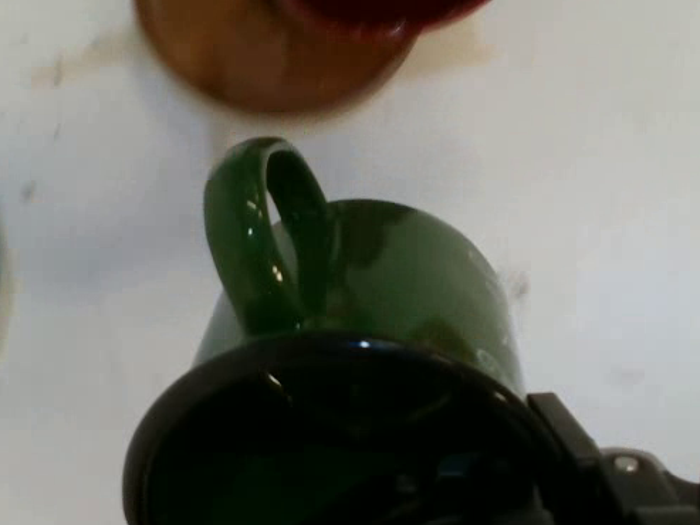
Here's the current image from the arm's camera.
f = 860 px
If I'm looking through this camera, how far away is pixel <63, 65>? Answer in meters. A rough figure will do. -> 0.46
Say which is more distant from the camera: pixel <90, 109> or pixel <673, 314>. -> pixel <90, 109>
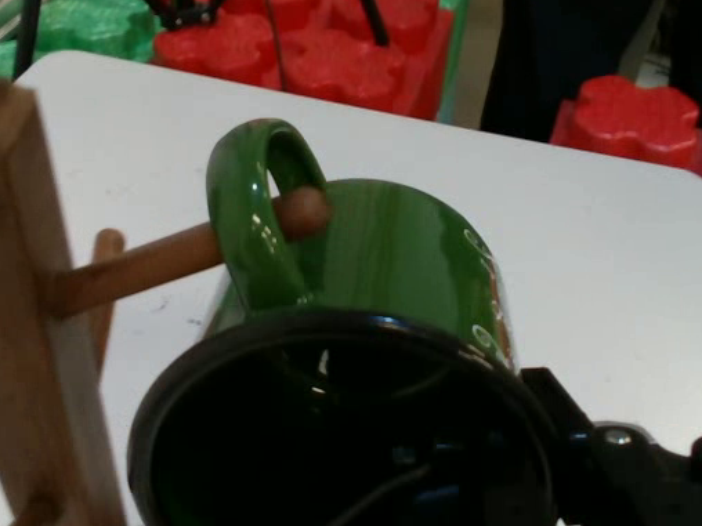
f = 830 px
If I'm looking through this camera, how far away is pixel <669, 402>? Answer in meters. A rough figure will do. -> 0.51
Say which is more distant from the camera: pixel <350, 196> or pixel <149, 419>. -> pixel <350, 196>
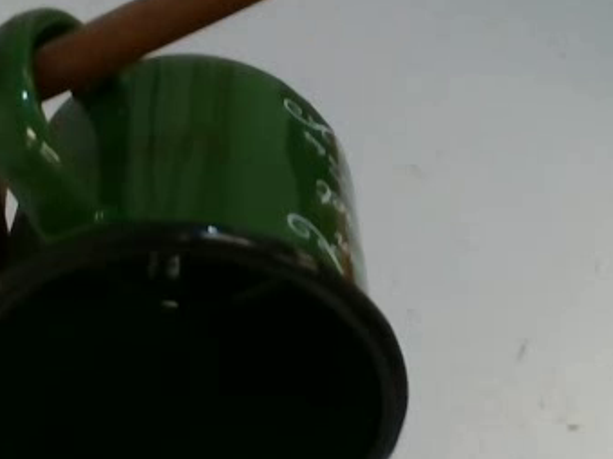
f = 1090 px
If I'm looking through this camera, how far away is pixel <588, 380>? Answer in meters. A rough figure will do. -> 0.51
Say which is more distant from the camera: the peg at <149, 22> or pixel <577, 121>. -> pixel <577, 121>
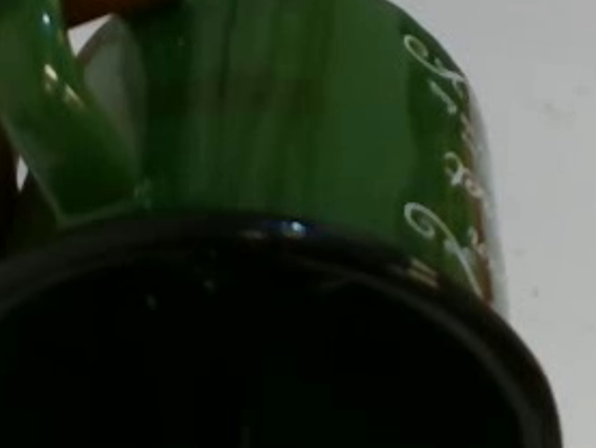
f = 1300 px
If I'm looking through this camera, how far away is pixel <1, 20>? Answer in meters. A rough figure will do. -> 0.16
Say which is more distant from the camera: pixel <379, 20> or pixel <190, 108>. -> pixel <379, 20>
